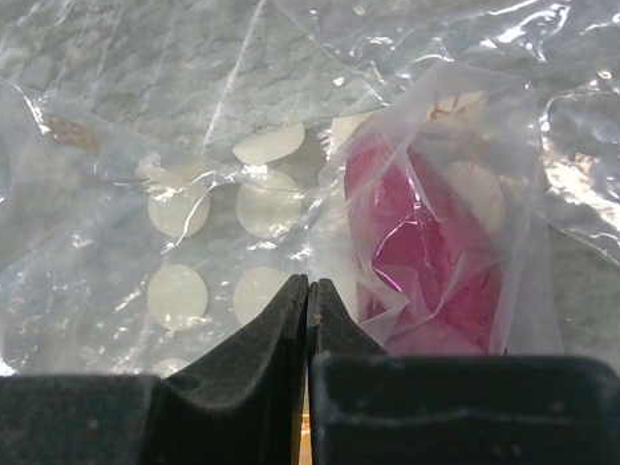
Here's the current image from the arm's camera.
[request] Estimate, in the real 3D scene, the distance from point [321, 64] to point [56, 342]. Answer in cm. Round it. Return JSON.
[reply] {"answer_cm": 19}
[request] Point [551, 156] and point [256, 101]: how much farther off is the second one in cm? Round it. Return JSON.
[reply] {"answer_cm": 4}
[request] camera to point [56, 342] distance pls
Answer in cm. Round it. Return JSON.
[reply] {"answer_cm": 26}
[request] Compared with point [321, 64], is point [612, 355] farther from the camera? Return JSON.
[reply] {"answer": false}
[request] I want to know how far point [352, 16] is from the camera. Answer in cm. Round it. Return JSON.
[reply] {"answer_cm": 21}
